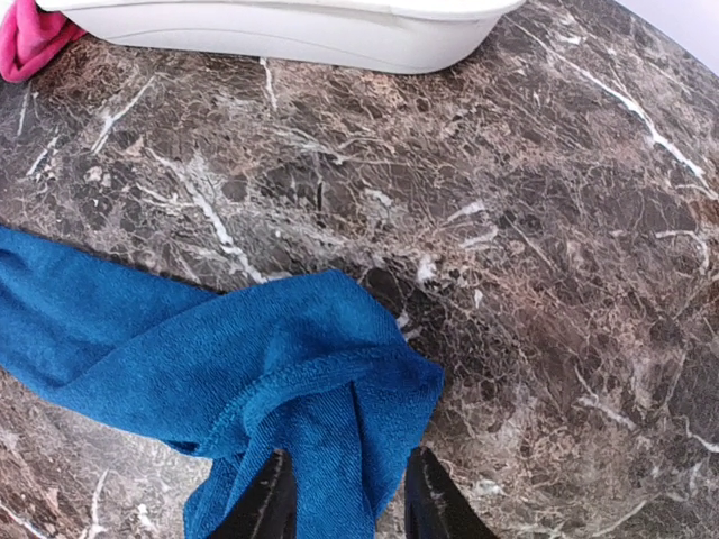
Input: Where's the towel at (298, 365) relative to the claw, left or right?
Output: Left, as far as I can tell.
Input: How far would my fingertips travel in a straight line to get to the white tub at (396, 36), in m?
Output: Something like 0.186 meters.
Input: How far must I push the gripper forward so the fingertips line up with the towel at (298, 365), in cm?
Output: 6.0 centimeters from the fingertips.
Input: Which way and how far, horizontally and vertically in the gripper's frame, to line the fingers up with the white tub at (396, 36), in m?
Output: Shift 0.023 meters to the right and 0.121 meters up.
